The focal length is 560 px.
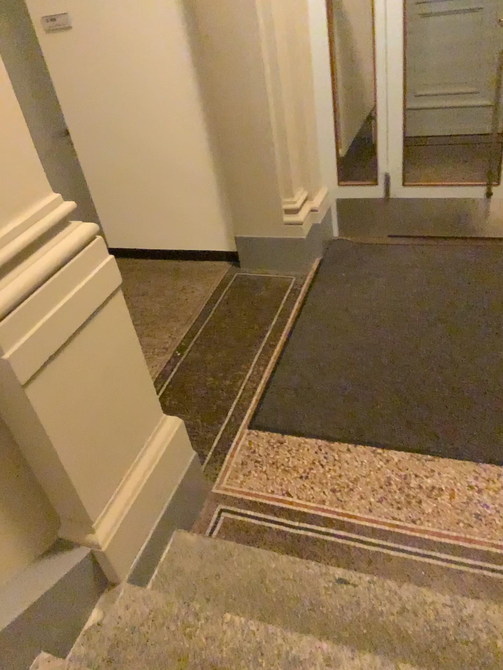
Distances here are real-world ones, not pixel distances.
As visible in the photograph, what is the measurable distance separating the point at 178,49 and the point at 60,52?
896mm

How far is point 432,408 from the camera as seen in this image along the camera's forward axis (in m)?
2.76

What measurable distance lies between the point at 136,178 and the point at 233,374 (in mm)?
1827

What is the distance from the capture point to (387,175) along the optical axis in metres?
3.95

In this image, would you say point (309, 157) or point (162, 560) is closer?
point (162, 560)

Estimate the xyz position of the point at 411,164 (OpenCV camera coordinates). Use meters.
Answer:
(1.26, -1.27, 4.35)

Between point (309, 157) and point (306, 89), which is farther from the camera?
point (309, 157)

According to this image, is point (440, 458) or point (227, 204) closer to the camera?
point (440, 458)

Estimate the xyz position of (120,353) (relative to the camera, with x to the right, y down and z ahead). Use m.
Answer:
(-0.45, 0.09, 1.94)

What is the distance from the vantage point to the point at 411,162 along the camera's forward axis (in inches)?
173

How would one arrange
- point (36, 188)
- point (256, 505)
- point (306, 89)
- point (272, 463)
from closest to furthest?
point (36, 188) → point (256, 505) → point (272, 463) → point (306, 89)

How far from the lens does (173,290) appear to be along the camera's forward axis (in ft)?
13.5

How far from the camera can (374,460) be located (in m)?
2.57

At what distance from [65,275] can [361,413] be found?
5.67 ft

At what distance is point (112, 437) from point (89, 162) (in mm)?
2944

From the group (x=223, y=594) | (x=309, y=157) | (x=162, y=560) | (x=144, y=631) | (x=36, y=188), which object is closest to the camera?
(x=36, y=188)

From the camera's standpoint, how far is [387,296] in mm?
3619

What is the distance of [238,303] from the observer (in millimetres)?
3844

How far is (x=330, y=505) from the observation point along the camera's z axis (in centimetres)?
242

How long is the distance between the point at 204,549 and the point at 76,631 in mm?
562

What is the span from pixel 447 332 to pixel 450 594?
1630 millimetres

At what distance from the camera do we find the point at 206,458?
271 cm

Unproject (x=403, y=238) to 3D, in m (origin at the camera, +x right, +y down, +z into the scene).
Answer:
(1.14, -0.67, 4.14)
